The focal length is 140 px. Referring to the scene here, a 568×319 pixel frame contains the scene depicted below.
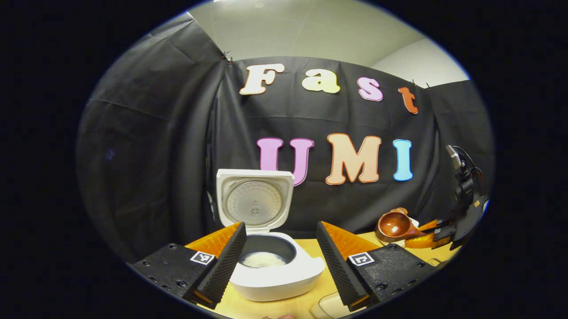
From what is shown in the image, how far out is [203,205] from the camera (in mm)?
680

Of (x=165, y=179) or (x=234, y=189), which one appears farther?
(x=165, y=179)

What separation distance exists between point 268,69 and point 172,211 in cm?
110.6

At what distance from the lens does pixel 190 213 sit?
1.857 ft

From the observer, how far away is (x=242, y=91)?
79.7cm

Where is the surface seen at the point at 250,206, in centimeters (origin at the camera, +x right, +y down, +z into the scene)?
(-10.8, 16.5, 43.0)

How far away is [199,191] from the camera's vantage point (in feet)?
2.102

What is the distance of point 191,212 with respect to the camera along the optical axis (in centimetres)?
57.8

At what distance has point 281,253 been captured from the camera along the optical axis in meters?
0.404

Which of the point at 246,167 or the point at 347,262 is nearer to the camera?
the point at 347,262

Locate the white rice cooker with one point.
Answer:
(277, 278)

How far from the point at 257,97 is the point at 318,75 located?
0.437 meters

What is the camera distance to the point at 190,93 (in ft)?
1.714

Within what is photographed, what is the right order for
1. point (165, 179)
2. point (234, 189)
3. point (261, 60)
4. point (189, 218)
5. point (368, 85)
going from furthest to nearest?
point (261, 60) → point (368, 85) → point (189, 218) → point (165, 179) → point (234, 189)

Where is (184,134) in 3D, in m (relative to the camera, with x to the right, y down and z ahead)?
(-0.479, -0.151, 0.555)

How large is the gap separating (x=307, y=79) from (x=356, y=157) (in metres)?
0.621

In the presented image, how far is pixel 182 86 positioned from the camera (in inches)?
17.57

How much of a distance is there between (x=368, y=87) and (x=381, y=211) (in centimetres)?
92.5
